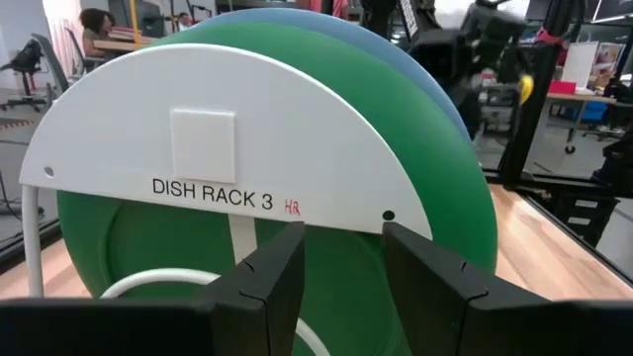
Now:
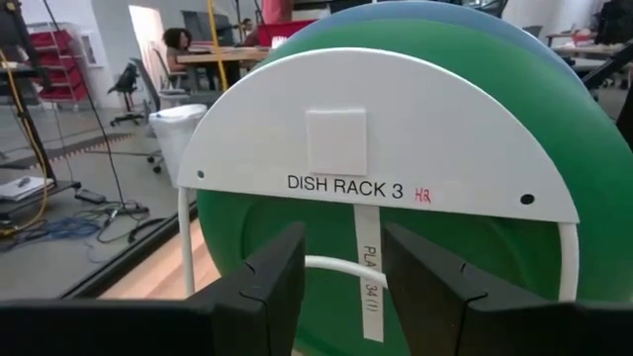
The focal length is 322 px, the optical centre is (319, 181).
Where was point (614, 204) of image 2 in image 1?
[465, 222]
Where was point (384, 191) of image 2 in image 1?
[253, 201]
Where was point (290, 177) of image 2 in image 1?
[155, 181]
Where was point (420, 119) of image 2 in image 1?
[289, 128]
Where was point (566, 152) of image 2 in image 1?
[425, 172]
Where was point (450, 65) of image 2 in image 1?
[323, 77]
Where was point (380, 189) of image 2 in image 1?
[249, 199]
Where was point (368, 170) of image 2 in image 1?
[237, 178]
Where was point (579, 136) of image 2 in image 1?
[437, 158]
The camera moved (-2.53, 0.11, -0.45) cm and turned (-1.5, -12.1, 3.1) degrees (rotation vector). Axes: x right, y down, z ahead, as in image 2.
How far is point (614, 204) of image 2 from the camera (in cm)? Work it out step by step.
Same point in image 1: (465, 222)
Lens distortion: small
Corrected for the turn = (465, 222) rotated by (1.5, 12.1, -3.1) degrees = (559, 207)
Parallax in x = 559 - 614 = -55 px
Pixels from centre = 559 - 319 = 240 px
Depth = (focal length * move right - pixels from centre * move ahead) / parallax = (322 * (-2.53) - 240 * (-0.45)) / (-55) = (-814.66 - (-108)) / (-55) = -706.66 / (-55) = 12.8 cm
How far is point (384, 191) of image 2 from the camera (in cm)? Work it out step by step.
Same point in image 1: (253, 201)
Lens distortion: small
Corrected for the turn = (253, 201) rotated by (1.5, 12.1, -3.1) degrees = (323, 194)
Parallax in x = 323 - 384 = -61 px
Pixels from centre = 323 - 319 = 4 px
Depth = (focal length * move right - pixels from centre * move ahead) / parallax = (322 * (-2.53) - 4 * (-0.45)) / (-61) = (-814.66 - (-1.8)) / (-61) = -812.86 / (-61) = 13.3 cm
